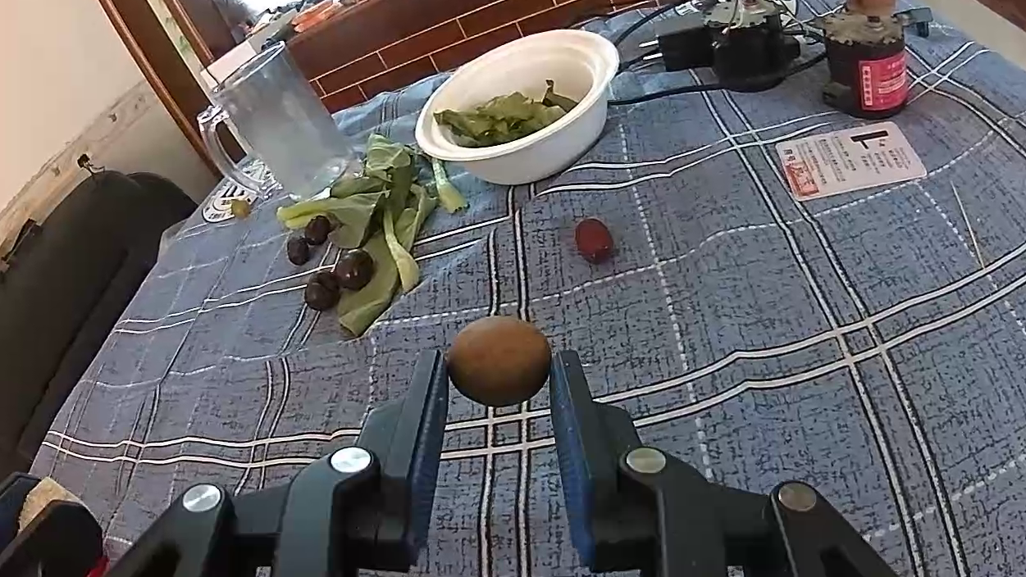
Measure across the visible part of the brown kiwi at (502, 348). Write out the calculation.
Actual size ~ 2.3 cm
Edges: (484, 404), (513, 316)
Apparent size = sqrt((513 - 484)**2 + (404 - 316)**2) = 93 px
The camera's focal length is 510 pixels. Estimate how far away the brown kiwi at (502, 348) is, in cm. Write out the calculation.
Distance from the camera = focal length * actual size / apparent size = 510 * 2.3 / 93 = 12.6 cm
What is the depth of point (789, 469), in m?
0.142
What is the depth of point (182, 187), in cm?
145.2
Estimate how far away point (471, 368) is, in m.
0.115
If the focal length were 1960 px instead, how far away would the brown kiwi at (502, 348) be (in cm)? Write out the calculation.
Distance from the camera = focal length * actual size / apparent size = 1960 * 2.3 / 93 = 48.5 cm
